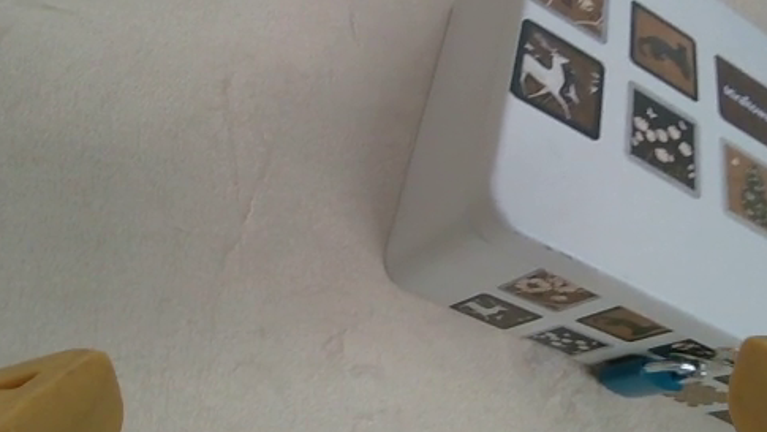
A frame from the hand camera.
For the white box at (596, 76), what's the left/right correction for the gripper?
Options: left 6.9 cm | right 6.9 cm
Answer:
right 6.9 cm
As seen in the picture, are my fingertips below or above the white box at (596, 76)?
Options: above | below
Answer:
below
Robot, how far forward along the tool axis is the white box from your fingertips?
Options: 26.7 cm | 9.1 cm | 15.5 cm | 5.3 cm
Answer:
15.5 cm
